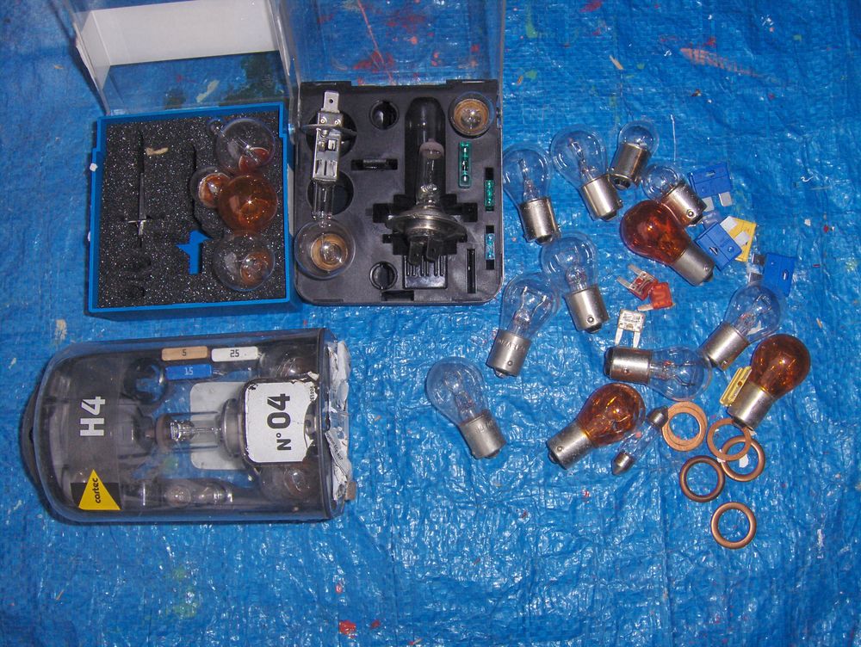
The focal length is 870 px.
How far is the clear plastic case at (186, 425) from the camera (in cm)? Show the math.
Endpoints: (20, 433), (349, 423)
Physical size ≈ 14.8 cm
Apparent size = √((349 - 20)² + (433 - 423)²) = 329 px
Distance from the camera = focal length · physical size / apparent size = 870 · 14.8 / 329 = 39.1 cm
